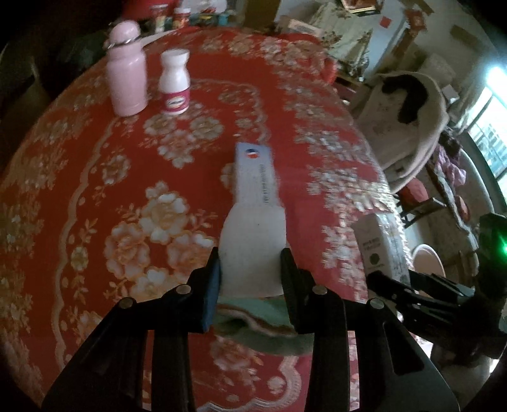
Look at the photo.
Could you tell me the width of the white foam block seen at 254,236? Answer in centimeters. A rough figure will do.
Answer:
About 4 centimeters.
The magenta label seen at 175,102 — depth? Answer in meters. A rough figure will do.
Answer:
About 0.26 meters.
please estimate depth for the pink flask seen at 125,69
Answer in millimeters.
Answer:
About 189 millimeters.
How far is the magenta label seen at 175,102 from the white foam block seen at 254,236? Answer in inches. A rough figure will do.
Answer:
About 10 inches.
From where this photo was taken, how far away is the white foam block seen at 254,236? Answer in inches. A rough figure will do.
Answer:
About 5 inches.
